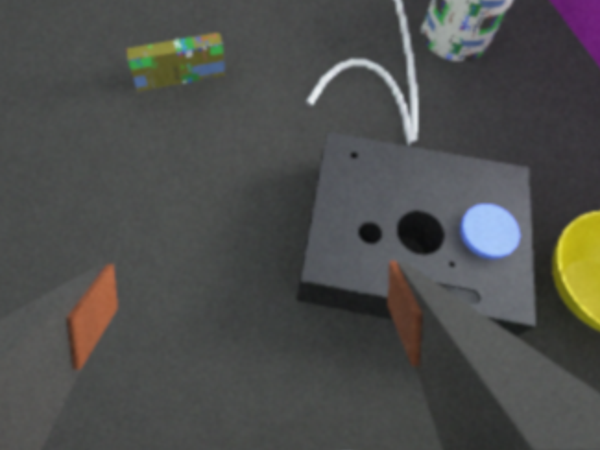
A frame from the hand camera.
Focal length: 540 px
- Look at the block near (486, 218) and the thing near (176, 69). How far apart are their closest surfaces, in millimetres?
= 143
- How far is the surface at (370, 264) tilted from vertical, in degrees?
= 90
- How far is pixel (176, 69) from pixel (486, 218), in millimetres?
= 323
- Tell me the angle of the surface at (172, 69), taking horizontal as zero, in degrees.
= 90
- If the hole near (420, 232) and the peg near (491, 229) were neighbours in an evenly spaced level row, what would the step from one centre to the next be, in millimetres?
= 54
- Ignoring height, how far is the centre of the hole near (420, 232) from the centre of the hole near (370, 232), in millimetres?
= 40
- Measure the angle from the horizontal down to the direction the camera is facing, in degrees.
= 66
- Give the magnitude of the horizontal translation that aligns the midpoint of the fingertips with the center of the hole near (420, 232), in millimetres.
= 177
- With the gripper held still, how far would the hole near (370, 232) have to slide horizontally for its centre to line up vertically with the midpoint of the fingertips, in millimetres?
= 149
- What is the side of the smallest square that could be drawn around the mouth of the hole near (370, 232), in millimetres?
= 19
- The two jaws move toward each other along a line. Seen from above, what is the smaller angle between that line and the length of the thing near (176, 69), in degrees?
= 15
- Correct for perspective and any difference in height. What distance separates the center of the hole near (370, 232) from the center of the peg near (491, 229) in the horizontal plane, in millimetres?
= 95
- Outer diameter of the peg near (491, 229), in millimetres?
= 44
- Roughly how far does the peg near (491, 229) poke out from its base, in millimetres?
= 8
